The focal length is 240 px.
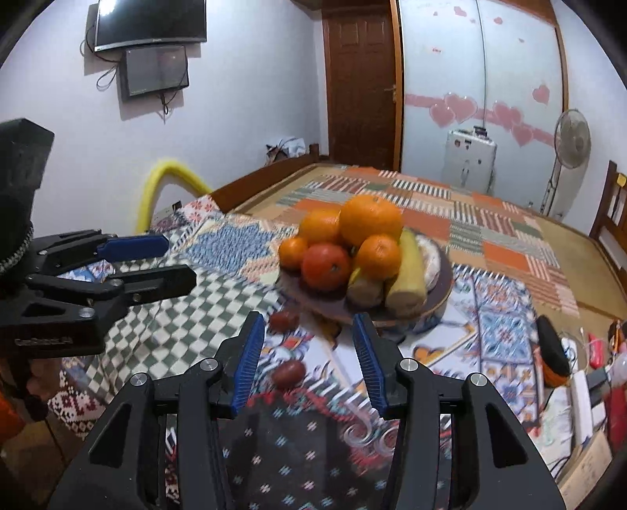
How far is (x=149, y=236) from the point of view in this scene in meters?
0.157

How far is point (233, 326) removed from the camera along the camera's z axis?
0.731 feet

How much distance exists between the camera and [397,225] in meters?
0.210

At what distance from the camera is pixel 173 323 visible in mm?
226

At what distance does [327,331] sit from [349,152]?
2799 mm

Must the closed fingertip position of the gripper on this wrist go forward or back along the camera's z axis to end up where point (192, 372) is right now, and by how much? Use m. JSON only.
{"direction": "back", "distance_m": 0.061}

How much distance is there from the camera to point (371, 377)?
80mm

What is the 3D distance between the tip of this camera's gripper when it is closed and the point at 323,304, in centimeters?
9.4

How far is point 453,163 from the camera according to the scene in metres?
1.359

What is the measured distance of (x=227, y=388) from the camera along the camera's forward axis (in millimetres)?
66

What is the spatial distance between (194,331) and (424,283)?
219 millimetres

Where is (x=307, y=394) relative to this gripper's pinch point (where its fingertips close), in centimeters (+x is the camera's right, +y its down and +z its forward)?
(-0.1, 6.4, 3.4)

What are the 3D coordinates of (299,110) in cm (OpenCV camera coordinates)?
(-6.5, -153.0, 214.5)

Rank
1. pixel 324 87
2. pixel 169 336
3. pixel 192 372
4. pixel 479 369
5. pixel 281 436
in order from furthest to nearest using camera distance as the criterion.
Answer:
1. pixel 324 87
2. pixel 169 336
3. pixel 479 369
4. pixel 281 436
5. pixel 192 372

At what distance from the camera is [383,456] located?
0.382 ft

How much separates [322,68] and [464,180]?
2041mm

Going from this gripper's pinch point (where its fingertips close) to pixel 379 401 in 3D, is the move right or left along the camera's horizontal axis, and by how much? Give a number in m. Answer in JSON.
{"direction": "right", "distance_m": 0.023}

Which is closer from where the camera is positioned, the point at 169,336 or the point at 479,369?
the point at 479,369

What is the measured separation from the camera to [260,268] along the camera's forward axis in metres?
0.301

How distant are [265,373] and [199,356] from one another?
6.5cm

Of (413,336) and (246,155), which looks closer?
(413,336)

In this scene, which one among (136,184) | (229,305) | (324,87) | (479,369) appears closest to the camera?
(479,369)

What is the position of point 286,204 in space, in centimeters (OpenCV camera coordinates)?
(-7.7, -21.8, 92.1)

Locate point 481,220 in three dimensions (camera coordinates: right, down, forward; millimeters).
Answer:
(688, -158, 766)

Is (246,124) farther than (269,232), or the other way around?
(246,124)

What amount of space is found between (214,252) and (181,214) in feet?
1.458

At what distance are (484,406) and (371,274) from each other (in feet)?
0.478
